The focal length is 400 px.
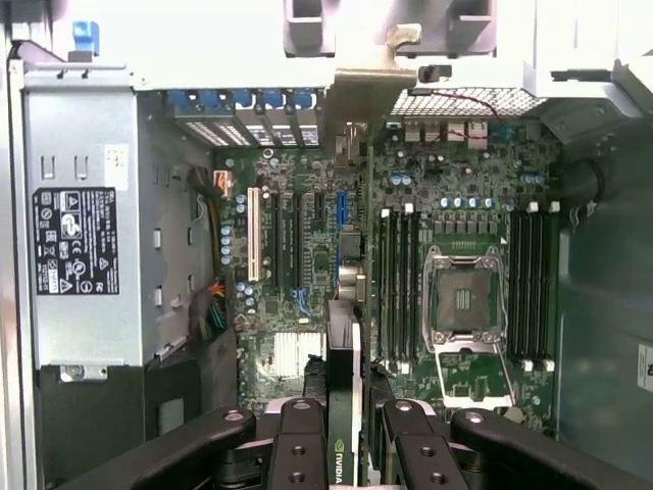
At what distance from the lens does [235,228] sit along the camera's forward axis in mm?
380

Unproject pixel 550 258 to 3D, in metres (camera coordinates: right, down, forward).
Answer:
(0.214, 0.009, 0.379)

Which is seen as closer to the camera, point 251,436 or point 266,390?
point 251,436

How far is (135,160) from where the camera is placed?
0.24 m

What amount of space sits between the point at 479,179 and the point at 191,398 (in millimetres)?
308

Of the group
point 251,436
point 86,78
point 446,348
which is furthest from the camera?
point 446,348

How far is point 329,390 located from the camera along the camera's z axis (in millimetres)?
129

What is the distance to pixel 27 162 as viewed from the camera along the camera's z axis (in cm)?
23.5

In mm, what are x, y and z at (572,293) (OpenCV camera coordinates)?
(223, 40, 360)

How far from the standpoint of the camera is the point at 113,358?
24.2 centimetres

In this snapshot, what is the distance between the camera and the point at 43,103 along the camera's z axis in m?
0.23

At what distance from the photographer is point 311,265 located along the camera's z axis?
1.256 ft

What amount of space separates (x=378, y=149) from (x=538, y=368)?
0.828 feet

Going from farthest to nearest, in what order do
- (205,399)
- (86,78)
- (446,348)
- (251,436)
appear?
1. (446,348)
2. (205,399)
3. (86,78)
4. (251,436)

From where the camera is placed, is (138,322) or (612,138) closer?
(138,322)

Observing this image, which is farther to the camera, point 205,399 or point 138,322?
point 205,399

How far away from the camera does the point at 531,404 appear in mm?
387

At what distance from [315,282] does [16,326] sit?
0.750 ft

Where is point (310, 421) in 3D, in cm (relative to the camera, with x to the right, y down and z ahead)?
(-0.4, 4.2, 9.8)

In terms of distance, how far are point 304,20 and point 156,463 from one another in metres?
0.36

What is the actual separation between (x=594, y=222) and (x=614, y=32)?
0.21m

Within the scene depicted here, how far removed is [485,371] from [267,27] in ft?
1.30

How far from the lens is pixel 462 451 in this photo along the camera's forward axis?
0.10 m
